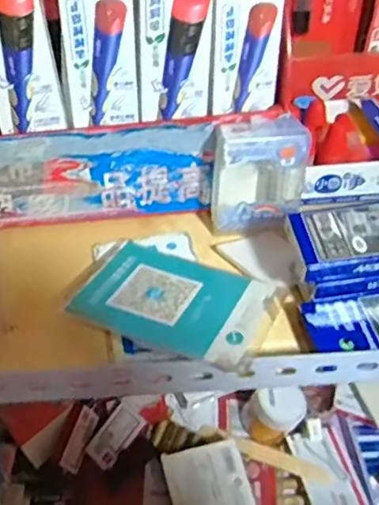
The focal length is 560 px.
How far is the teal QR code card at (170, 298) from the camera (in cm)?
38.4
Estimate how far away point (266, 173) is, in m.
0.405
